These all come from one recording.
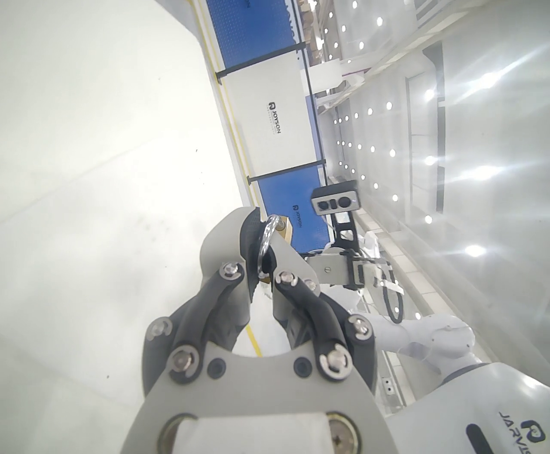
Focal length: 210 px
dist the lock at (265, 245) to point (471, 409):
49.2 centimetres
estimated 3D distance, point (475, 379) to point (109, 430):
56.9 centimetres
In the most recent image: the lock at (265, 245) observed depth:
11.6 centimetres
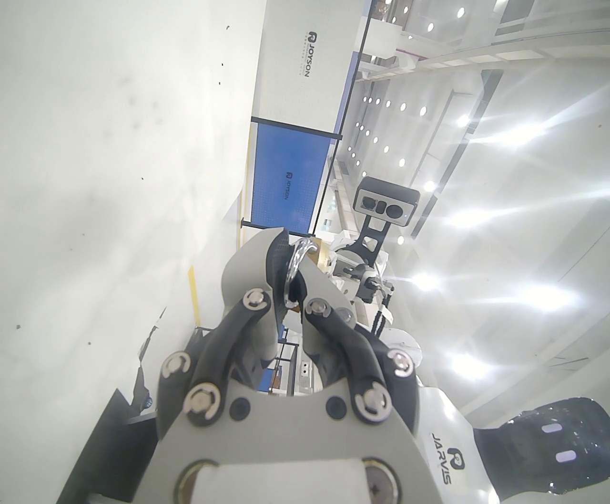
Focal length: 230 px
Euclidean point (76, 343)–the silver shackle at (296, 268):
17.4 centimetres
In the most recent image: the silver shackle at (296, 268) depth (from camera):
11.7 centimetres
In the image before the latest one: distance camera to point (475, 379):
33.9 centimetres
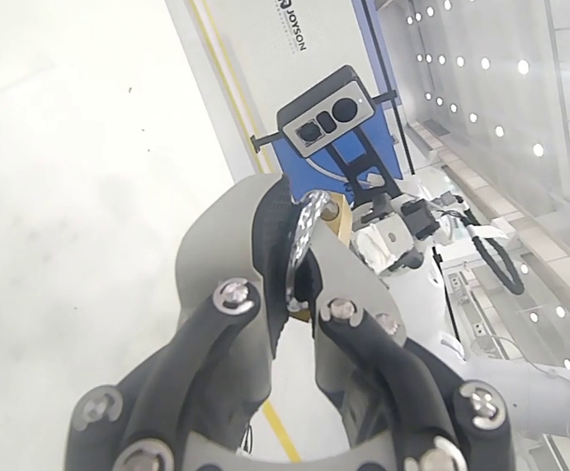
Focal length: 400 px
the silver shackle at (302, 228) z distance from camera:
11.8 centimetres
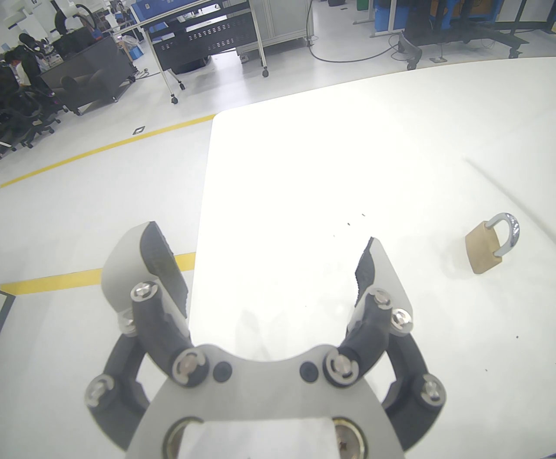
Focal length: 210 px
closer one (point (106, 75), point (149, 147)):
point (149, 147)
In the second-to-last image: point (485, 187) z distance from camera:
744.3 centimetres
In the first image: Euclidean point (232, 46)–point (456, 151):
557.8 centimetres
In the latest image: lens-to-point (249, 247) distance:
27.5 centimetres
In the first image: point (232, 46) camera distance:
227.1 centimetres
